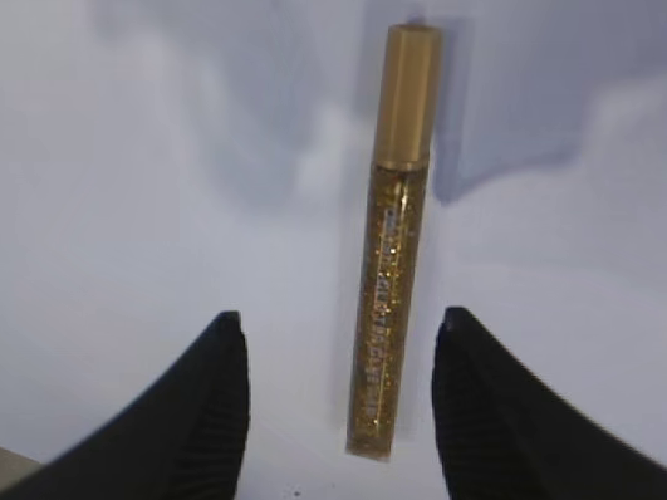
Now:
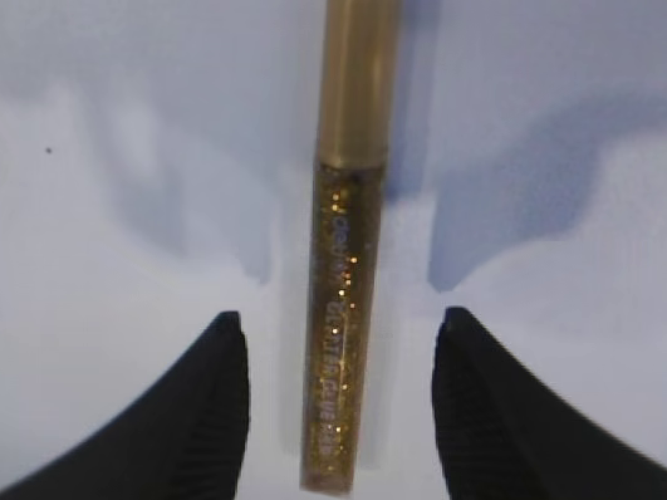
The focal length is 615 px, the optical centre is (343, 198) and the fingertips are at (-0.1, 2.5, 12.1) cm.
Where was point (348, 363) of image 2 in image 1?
[391, 334]
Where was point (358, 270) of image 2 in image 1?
[403, 254]
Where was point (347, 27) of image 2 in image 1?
[401, 61]
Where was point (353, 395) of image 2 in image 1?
[395, 363]
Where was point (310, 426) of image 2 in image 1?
[357, 390]
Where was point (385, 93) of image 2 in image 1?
[428, 113]
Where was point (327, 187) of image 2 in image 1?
[380, 185]
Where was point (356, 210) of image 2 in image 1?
[402, 203]
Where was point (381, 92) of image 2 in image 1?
[425, 112]
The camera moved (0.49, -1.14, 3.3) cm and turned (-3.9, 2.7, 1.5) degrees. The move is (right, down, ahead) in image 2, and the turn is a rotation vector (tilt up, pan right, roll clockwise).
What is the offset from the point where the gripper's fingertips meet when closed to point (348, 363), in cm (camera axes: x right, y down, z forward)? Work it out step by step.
Match in image 1: (391, 334)
Lens distortion: small
Without the rotation = (391, 334) rotated by (3.9, -2.7, -1.5) degrees = (364, 289)
Shift in y = 289 − 363 = -74 px
Pixels from centre = 289 − 198 = 91 px
Depth = (focal length × move down − pixels from centre × move ahead) ÷ shift = (615 × (-1.14) − 91 × 3.3) ÷ (-74) = (-701.1 − 300.3) ÷ (-74) = -1001.4 ÷ (-74) = 13.5 cm
Right of the camera = (x − centre x) × depth ÷ focal length = (348 − 343) × 13.5 ÷ 615 = 0.1 cm
Down from the camera = (y − centre y) × depth ÷ focal length = (363 − 198) × 13.5 ÷ 615 = 3.6 cm
From the fingertips = (right, down, depth) − fingertips = (0.1, 3.6, 13.5) − (-0.1, 2.5, 12.1) = (0.2, 1.1, 1.4) cm
Between the fingers? maybe
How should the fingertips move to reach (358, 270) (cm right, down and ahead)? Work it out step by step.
Match in image 1: (403, 254)
Lens distortion: small
Without the rotation = (403, 254) rotated by (3.9, -2.7, -1.5) degrees = (375, 211)
Shift in y = 211 − 270 = -59 px
Pixels from centre = 211 − 198 = 13 px
Depth = (focal length × move down − pixels from centre × move ahead) ÷ shift = (615 × (-1.14) − 13 × 3.3) ÷ (-59) = (-701.1 − 42.9) ÷ (-59) = -744 ÷ (-59) = 12.6 cm
Right of the camera = (x − centre x) × depth ÷ focal length = (358 − 343) × 12.6 ÷ 615 = 0.3 cm
Down from the camera = (y − centre y) × depth ÷ focal length = (270 − 198) × 12.6 ÷ 615 = 1.5 cm
From the fingertips = (right, down, depth) − fingertips = (0.3, 1.5, 12.6) − (-0.1, 2.5, 12.1) = (0.4, -1.0, 0.5) cm
Between the fingers? maybe
